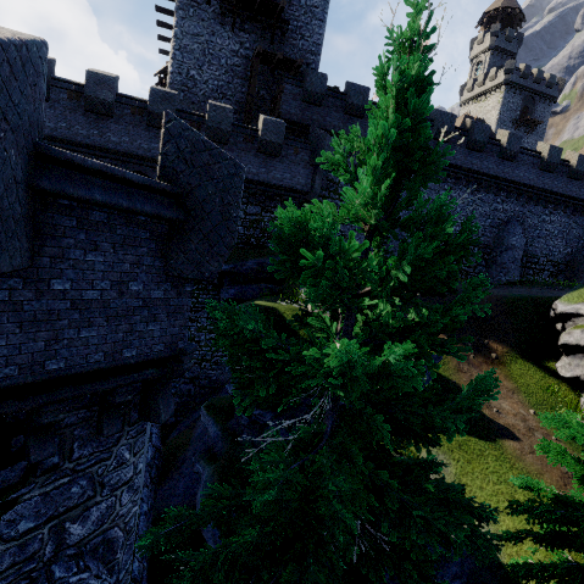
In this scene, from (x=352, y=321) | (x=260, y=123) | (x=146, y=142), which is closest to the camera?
(x=352, y=321)

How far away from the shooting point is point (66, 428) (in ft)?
17.5

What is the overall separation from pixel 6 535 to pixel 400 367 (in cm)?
553

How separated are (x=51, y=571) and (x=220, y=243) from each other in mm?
5494

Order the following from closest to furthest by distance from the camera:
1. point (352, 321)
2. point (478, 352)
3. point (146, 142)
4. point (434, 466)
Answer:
point (352, 321)
point (434, 466)
point (478, 352)
point (146, 142)

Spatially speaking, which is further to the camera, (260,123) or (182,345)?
(260,123)

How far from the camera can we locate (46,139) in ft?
66.0

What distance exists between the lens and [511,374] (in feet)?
59.6

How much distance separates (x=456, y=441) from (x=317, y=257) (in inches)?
423

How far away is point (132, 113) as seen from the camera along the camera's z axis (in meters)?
21.0

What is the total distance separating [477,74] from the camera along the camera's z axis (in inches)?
2985

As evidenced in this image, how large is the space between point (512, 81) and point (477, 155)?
148 feet

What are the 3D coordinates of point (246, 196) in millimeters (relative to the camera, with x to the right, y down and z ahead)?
(-2724, -5572, 23714)

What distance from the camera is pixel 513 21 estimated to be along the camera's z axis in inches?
2918

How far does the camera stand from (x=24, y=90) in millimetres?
3582

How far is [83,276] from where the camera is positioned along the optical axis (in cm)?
470

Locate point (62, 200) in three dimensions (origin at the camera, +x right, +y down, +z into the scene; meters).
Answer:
(-2.55, -1.00, 4.36)

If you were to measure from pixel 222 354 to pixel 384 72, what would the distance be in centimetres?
2070

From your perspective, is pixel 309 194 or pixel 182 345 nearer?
pixel 182 345

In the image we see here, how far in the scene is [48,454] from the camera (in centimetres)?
493

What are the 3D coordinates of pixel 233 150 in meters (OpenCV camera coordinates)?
(-3.35, -7.91, 22.72)

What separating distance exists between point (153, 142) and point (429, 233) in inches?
787

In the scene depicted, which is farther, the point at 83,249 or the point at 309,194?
the point at 309,194
